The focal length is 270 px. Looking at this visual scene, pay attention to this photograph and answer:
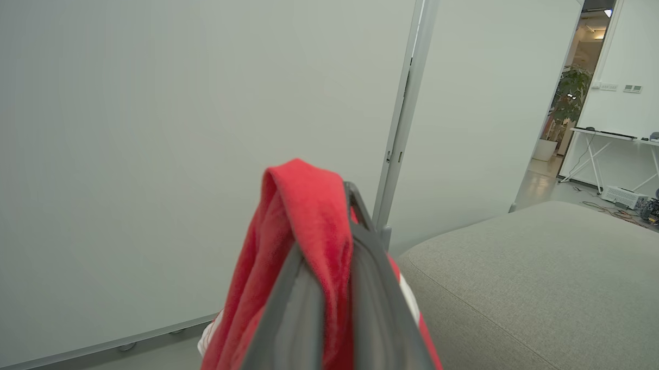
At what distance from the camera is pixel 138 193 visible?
0.477 m

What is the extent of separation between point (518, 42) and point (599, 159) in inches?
135.02

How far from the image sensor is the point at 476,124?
3.179ft

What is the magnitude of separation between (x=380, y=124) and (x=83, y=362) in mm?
908

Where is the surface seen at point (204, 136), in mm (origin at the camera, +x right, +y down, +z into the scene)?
(-239, -93, 503)

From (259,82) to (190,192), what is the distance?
0.262m

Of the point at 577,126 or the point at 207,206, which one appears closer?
the point at 207,206

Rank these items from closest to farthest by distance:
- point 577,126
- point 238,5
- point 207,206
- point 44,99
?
point 44,99 < point 238,5 < point 207,206 < point 577,126

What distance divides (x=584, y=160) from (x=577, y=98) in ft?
3.258

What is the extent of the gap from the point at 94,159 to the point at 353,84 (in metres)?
0.540

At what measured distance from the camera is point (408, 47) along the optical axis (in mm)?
692

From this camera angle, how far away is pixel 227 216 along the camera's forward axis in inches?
23.15

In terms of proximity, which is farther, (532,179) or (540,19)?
(532,179)

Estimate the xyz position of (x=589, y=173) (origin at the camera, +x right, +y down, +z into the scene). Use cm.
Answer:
(331.5, -14.6, 324.3)

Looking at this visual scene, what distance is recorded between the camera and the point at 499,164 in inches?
45.87

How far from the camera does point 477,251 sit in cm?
57.6

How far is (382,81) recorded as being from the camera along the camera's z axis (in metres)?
0.687

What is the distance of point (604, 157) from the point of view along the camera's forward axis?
120.10 inches

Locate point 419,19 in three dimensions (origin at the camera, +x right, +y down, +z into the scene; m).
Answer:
(0.239, -0.440, 0.679)

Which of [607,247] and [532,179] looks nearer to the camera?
[607,247]

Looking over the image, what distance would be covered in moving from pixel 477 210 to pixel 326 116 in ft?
3.093

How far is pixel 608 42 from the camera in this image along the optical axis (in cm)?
284.0

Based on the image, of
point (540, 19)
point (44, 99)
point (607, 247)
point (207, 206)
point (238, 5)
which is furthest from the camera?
point (540, 19)
